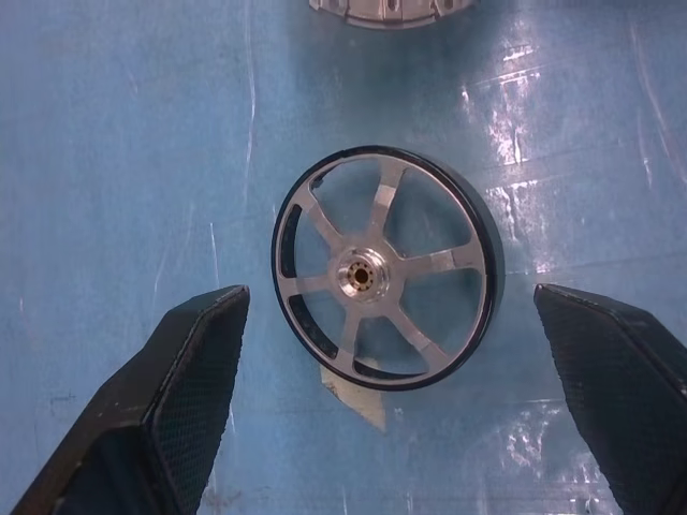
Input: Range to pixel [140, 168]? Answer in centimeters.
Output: about 21 cm
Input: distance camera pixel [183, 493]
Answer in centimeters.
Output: about 7 cm
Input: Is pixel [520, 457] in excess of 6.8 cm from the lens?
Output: yep
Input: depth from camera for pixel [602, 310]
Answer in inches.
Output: about 3 in
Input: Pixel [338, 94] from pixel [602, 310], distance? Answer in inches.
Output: about 5 in
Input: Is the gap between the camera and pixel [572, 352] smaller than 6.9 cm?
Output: nope
